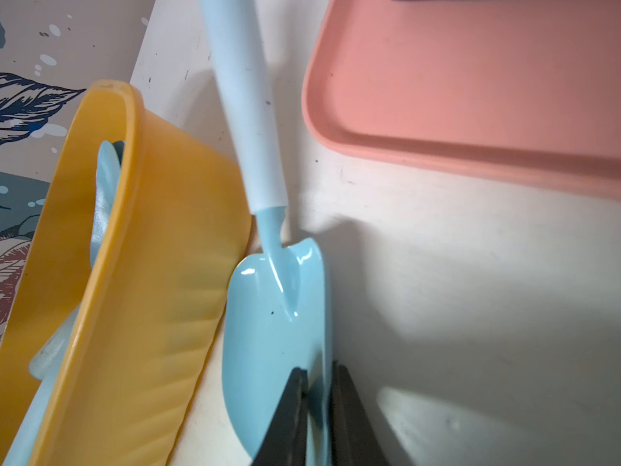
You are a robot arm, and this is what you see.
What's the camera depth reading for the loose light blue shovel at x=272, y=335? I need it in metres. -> Approximately 0.12 metres
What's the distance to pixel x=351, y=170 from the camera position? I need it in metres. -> Approximately 0.11 metres
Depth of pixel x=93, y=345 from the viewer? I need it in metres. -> Approximately 0.09 metres
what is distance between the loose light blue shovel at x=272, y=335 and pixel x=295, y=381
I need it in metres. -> Approximately 0.04 metres
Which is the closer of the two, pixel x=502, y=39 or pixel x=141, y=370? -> Pixel x=502, y=39
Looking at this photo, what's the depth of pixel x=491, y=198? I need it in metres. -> Approximately 0.08 metres
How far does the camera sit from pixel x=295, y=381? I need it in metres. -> Approximately 0.08 metres
